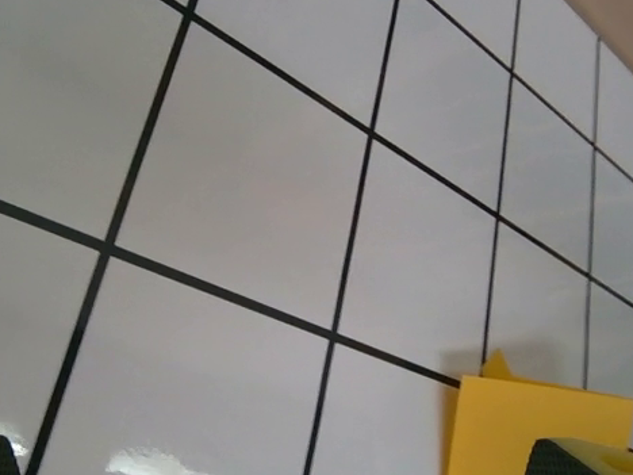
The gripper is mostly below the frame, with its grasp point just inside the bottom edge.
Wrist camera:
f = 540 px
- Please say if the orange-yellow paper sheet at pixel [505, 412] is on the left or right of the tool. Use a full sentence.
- To line up with the orange-yellow paper sheet, the gripper must shift right.
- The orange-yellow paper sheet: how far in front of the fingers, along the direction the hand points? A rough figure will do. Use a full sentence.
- For the fingertips to be even with the orange-yellow paper sheet, the arm must advance 13 centimeters.
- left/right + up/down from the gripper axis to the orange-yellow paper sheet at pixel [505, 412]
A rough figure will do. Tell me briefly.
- Shift 11 centimeters right and 10 centimeters down.
